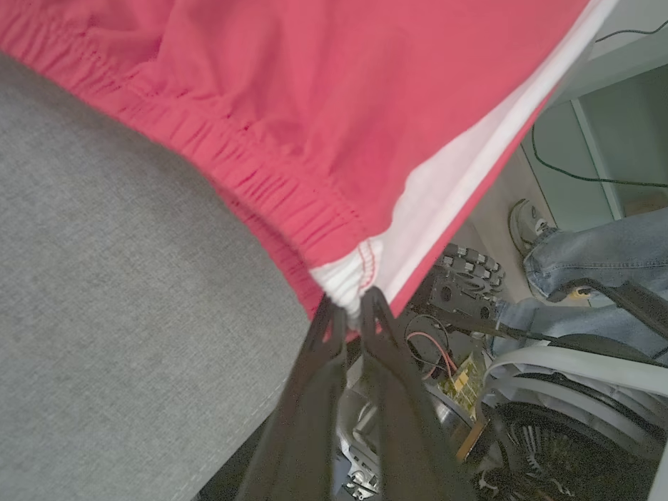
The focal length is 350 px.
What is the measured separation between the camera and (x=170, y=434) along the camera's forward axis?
0.178 m

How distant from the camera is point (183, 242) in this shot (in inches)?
6.88

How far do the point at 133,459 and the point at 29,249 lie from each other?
4.30 inches

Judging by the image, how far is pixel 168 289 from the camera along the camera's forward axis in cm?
17.2

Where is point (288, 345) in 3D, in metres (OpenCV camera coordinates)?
(-0.028, 0.059, 0.216)

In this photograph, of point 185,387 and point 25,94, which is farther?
point 185,387

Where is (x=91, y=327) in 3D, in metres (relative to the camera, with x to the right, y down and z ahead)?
(-0.107, 0.034, 0.155)

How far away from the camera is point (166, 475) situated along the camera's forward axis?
179 millimetres

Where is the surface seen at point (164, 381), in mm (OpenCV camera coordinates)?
(-85, 66, 174)

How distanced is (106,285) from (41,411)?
59 millimetres

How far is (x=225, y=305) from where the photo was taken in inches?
7.42

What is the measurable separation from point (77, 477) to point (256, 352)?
0.321 ft

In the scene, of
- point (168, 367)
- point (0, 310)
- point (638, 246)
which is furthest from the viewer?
point (638, 246)

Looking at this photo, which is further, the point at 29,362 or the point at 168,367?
the point at 168,367

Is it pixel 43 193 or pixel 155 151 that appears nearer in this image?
pixel 43 193

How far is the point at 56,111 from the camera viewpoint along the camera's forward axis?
0.483 feet

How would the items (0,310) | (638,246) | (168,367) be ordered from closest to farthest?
(0,310) → (168,367) → (638,246)

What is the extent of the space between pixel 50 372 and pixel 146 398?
0.042 meters

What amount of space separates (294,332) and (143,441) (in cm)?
9.5

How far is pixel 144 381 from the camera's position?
16.9 centimetres

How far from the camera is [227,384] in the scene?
194 mm

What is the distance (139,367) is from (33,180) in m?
0.092

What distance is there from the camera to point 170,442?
0.179m
